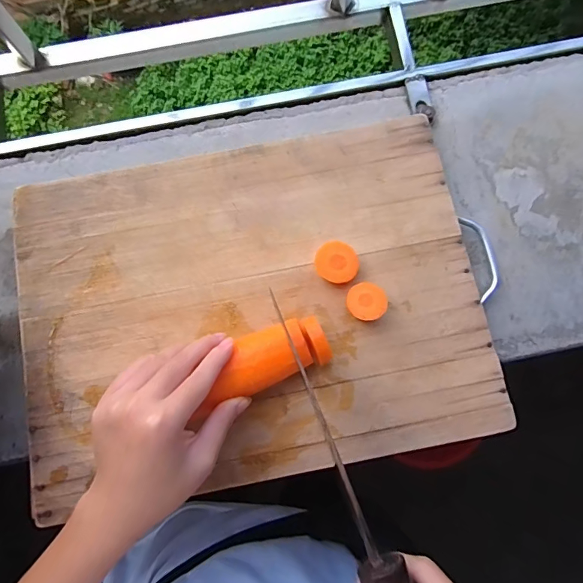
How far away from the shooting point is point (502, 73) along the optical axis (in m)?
0.401

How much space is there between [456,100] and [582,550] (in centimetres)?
160.6

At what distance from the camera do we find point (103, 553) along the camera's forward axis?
248mm

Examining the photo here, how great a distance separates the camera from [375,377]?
334 millimetres

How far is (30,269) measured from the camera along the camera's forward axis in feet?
1.105

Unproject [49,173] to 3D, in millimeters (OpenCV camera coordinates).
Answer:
(-233, -114, 373)

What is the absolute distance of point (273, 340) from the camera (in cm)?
29.7

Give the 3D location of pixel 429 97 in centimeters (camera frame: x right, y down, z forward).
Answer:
(13.3, -18.8, 39.4)

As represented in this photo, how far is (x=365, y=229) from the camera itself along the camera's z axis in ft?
1.156

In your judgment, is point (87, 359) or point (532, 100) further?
point (532, 100)

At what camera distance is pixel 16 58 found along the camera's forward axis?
1.242 feet

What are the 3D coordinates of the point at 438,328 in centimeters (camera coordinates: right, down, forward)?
(11.9, 2.9, 34.2)

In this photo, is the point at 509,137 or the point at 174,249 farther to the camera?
the point at 509,137

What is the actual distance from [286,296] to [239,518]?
312 millimetres

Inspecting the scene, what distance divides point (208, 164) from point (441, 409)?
28.3 cm

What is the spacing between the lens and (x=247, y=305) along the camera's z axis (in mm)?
340

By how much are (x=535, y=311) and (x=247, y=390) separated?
0.260 m

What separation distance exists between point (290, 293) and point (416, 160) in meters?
0.164

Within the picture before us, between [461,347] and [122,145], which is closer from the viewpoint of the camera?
[461,347]

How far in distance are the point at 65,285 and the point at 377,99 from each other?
1.103ft

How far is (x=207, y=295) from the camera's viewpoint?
1.118 ft
